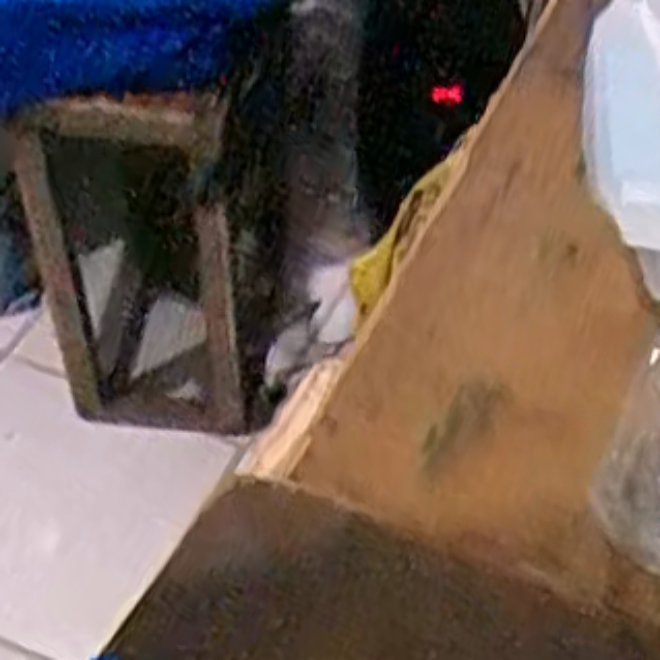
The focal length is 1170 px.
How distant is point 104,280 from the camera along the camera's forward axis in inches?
61.31

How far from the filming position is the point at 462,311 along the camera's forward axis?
2.850 ft

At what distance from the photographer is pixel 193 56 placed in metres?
1.36

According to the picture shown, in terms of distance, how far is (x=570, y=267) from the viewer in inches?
34.20

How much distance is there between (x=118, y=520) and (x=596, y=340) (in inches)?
38.30

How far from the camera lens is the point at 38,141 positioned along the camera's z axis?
1422 millimetres

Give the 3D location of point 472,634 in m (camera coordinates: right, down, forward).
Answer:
(0.082, 0.175, 0.661)

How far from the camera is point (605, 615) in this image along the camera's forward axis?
0.66 m

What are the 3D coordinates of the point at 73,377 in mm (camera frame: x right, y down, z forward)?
(-358, 68, 1660)

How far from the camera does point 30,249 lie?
5.003 ft

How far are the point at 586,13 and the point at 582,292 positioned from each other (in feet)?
1.01

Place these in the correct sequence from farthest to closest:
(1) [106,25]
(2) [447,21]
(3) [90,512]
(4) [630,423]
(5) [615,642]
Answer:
(2) [447,21]
(3) [90,512]
(1) [106,25]
(4) [630,423]
(5) [615,642]

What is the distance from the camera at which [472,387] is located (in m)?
0.78

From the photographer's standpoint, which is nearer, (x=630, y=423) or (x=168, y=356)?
(x=630, y=423)

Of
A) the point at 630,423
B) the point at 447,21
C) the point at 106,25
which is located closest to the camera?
the point at 630,423

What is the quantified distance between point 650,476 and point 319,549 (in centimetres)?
21.1

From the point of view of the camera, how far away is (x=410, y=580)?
2.227 ft

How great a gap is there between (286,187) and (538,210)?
104.4cm

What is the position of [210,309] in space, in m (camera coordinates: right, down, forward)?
(-0.162, -0.026, 1.603)

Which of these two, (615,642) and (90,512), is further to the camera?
(90,512)

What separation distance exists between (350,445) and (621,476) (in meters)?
0.17

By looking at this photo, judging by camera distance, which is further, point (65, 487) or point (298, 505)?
point (65, 487)

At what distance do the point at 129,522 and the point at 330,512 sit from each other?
987mm
